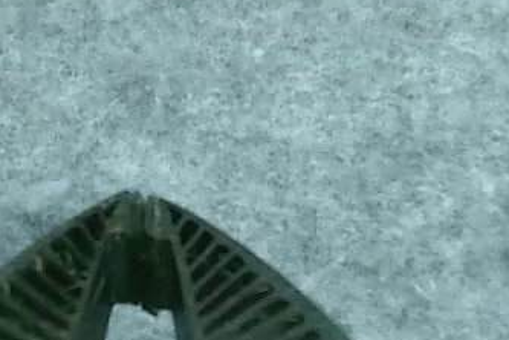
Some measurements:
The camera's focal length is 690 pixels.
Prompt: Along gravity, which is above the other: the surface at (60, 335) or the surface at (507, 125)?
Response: surface at (60, 335)

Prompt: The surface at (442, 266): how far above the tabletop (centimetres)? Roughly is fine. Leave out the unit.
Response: 0

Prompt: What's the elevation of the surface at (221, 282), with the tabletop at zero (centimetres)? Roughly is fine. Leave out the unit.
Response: 4

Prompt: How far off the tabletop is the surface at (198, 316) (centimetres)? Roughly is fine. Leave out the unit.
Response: 5

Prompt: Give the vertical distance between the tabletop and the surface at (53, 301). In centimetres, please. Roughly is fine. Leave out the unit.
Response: 5

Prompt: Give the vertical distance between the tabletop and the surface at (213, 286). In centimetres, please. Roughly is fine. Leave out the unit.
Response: 4

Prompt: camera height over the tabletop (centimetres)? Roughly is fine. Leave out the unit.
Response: 15

